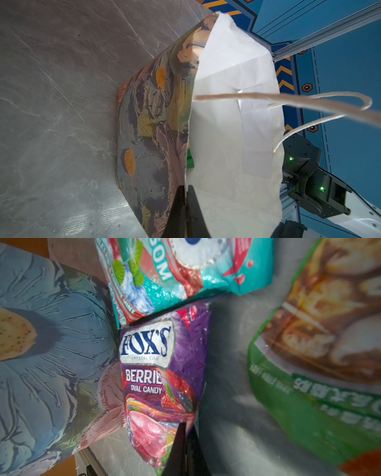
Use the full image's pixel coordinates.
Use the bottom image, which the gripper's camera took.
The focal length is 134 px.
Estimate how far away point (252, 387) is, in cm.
8.3
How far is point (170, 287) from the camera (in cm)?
9.5
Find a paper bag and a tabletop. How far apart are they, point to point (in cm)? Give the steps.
Paper bag: pixel (51, 361), depth ≈ 11.6 cm
Tabletop: pixel (227, 361), depth ≈ 9.8 cm
Offset across the image ≈ 14.7 cm
Depth offset = 11.6 - 9.8 = 1.8 cm
Straight-line distance = √(offset across the image² + depth offset²) = √(14.7² + 1.8²) = 14.8 cm
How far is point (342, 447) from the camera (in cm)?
6.2
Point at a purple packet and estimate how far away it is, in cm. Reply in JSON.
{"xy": [164, 371], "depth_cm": 10.0}
